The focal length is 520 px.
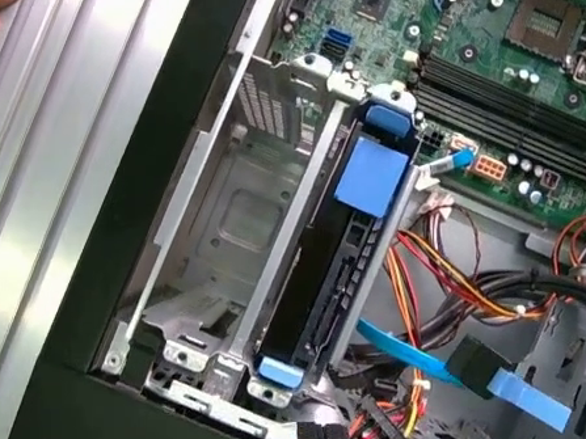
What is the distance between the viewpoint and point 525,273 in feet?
0.99

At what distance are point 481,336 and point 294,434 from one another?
0.21 meters

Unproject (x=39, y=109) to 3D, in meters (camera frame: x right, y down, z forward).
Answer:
(-0.177, -0.077, 0.363)

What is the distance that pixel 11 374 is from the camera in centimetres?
35.6

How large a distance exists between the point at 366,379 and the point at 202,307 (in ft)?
0.33

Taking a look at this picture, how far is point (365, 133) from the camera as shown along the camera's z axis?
204 millimetres

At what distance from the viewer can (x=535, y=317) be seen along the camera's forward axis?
300 mm

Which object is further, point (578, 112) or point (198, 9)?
point (578, 112)

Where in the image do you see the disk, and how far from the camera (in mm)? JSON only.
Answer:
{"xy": [325, 271], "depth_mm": 203}

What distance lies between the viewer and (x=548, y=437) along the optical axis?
29.6 cm

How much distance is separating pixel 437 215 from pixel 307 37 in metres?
0.14

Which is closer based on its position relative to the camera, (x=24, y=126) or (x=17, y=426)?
(x=17, y=426)

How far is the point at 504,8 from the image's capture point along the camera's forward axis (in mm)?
346

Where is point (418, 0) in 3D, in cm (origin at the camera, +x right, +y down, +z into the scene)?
(8.3, -14.4, 34.6)

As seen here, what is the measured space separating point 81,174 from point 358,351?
225 millimetres

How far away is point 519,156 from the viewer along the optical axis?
0.34 meters

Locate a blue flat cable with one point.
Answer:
[494,385]

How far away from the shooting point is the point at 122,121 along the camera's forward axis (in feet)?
1.19

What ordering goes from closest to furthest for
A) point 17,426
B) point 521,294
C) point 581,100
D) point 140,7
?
point 17,426 < point 521,294 < point 581,100 < point 140,7
